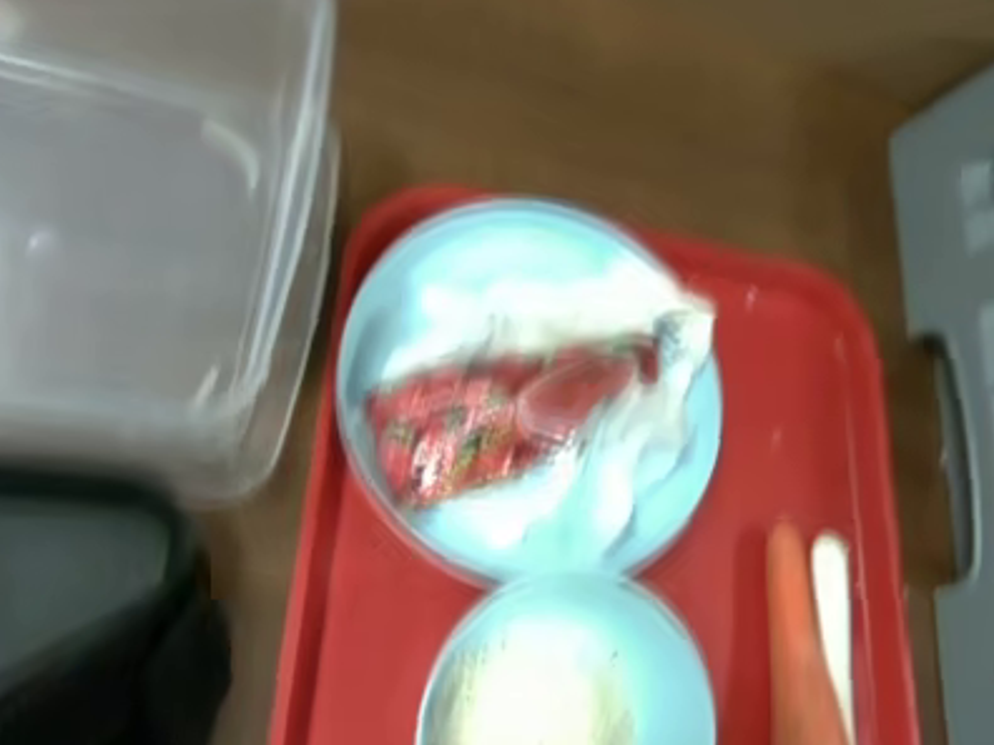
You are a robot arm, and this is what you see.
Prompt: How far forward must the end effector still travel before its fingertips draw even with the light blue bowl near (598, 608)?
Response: 7.6in

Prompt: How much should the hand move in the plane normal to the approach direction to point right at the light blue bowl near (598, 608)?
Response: left by 0.2in; down by 7.5in

